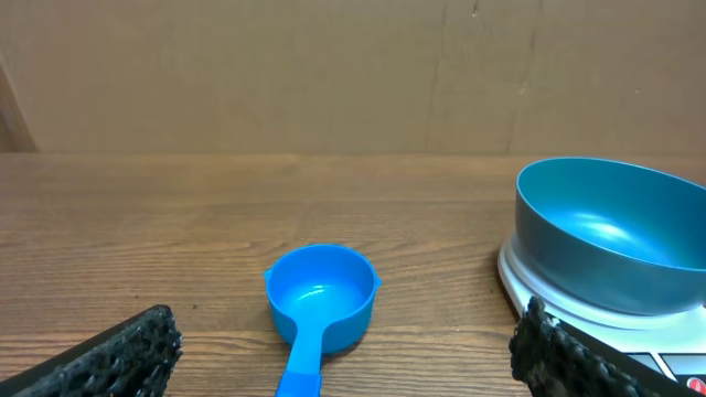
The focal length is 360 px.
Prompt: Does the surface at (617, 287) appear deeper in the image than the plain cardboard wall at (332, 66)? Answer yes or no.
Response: no

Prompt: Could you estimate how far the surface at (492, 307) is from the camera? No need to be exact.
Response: approximately 32 centimetres

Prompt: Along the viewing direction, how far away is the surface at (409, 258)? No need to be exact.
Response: approximately 38 centimetres

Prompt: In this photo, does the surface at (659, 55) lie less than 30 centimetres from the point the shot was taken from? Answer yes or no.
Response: no

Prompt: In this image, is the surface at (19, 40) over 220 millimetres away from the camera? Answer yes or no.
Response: yes

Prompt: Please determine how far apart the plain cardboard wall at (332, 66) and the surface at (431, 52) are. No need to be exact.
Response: approximately 15 centimetres

